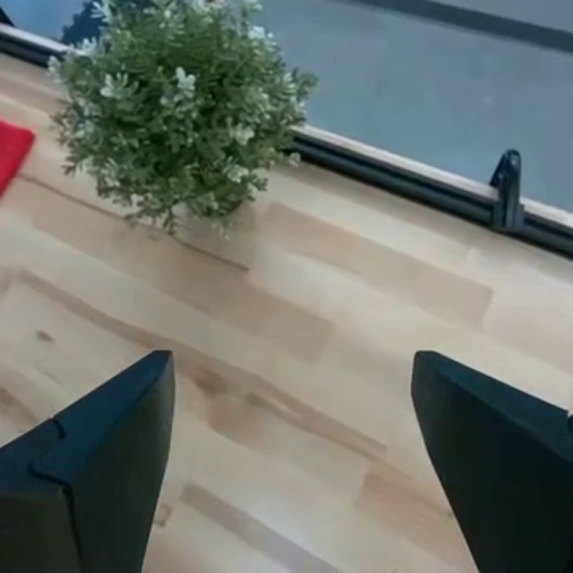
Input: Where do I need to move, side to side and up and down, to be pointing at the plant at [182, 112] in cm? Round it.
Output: The end effector points straight at the plant at [182, 112] after shifting 6 centimeters to the left and 4 centimeters up.
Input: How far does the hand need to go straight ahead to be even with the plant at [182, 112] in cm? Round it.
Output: The fingertips would draw even with the plant at [182, 112] after a forward move of 27 centimeters.
